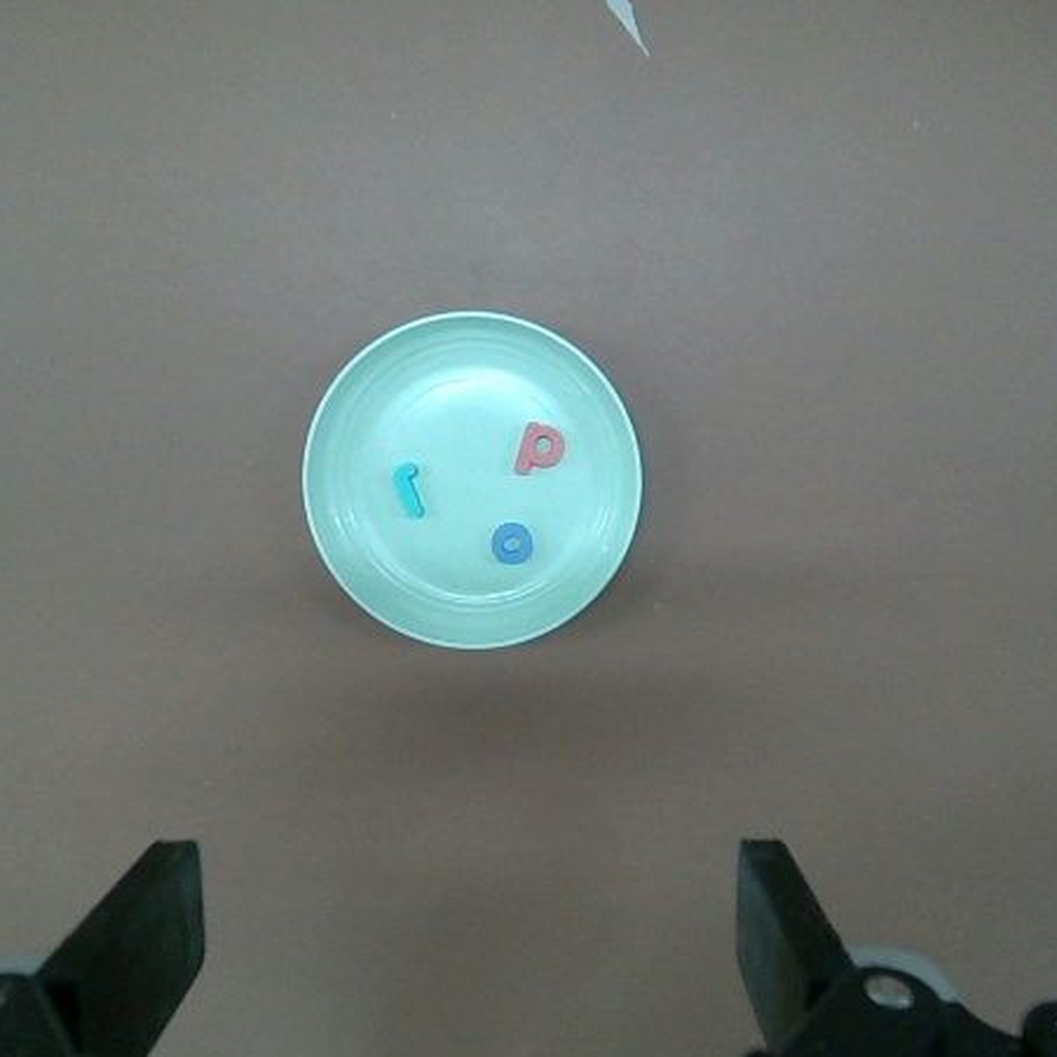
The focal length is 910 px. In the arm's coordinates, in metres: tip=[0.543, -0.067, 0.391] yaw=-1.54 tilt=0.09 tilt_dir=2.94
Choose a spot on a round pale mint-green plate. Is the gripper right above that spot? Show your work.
Round pale mint-green plate: at (416, 483)
Spot straight below the gripper: (526, 503)
Error right in the picture ~ -0.067 m
Error up in the picture ~ 0.014 m
Picture right, in the arm's axes = (cos(yaw), sin(yaw)) = (cos(-1.54), sin(-1.54)) = (0.031, -1.000)
Picture up, in the arm's axes = (-sin(yaw), cos(yaw)) = (1.000, 0.031)
Move = error right * picture right + error up * picture up = -0.067 * (0.031, -1.000) + 0.014 * (1.000, 0.031) = (0.012, 0.067) m
New position = tip + move = (0.543, -0.067) + (0.012, 0.067) = (0.555, 0.000) m
Length of the move = sqrt(0.012**2 + 0.067**2) = 0.068 m
Lined up (within 0.02 m)? 0.068 >= 0.02, so no
